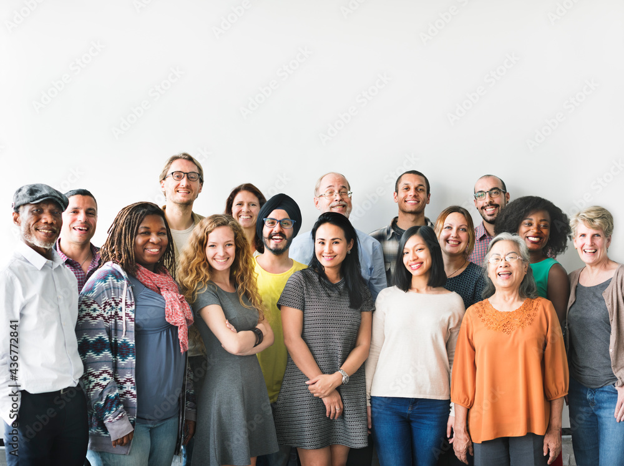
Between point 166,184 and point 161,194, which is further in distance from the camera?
point 161,194

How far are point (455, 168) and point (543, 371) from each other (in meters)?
2.21

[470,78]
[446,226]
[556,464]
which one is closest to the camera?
[556,464]

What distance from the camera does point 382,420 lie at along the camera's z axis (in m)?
2.43

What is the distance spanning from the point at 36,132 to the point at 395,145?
3.23 metres

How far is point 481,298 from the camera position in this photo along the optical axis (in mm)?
2666

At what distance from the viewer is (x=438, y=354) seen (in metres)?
2.44

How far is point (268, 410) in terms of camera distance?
2344mm

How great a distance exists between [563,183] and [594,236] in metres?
1.65

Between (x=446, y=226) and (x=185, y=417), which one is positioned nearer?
(x=185, y=417)

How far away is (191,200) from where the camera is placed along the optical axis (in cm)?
329

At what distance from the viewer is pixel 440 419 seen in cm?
240

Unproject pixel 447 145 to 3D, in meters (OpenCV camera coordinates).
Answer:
(1.22, -0.79, 4.12)

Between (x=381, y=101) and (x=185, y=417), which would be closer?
(x=185, y=417)

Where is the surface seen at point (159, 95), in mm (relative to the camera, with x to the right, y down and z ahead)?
(-1372, -1235, 4113)

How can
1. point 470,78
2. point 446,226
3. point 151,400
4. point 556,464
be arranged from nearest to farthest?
point 151,400 < point 556,464 < point 446,226 < point 470,78

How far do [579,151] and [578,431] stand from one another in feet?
8.32

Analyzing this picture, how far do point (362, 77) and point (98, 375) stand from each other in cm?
327

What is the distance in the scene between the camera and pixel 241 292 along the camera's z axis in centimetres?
243

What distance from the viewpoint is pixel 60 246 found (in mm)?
3014

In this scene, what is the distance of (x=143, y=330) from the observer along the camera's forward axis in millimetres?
2051

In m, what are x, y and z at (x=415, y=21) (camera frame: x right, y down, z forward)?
(0.94, -1.91, 4.12)

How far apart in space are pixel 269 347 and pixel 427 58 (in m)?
2.96
